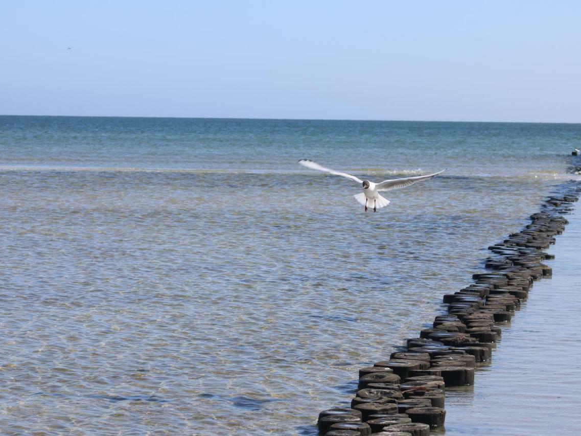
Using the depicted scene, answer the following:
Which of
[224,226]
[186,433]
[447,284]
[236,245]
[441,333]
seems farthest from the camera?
[224,226]

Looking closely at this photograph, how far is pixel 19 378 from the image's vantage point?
21.4 meters

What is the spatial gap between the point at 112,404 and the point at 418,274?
18.7 metres

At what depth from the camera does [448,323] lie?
83.8ft

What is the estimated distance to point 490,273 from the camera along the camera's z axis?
35401mm

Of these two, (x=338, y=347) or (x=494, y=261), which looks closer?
(x=338, y=347)

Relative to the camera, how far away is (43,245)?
43.7 meters

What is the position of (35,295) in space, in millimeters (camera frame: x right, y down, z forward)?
(-4227, 1285, 31129)

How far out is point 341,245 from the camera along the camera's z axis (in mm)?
46353

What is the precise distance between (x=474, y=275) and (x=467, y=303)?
6285 mm

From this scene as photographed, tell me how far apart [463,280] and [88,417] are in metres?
18.4

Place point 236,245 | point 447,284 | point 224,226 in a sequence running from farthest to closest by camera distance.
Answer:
point 224,226 > point 236,245 > point 447,284

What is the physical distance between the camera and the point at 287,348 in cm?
2470

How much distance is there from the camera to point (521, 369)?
22394 mm

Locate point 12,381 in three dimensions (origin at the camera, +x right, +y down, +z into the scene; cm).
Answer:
(-312, 184, 2114)

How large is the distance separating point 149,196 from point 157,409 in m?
54.6

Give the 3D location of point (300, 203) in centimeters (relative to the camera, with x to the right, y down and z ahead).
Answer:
(38, -53, 6982)

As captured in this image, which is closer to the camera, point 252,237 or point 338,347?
point 338,347

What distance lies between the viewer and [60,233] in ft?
159

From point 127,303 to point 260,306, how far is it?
215 cm

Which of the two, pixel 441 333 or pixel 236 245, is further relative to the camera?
pixel 236 245

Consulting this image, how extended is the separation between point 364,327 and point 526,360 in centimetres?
463

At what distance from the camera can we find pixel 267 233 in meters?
50.5
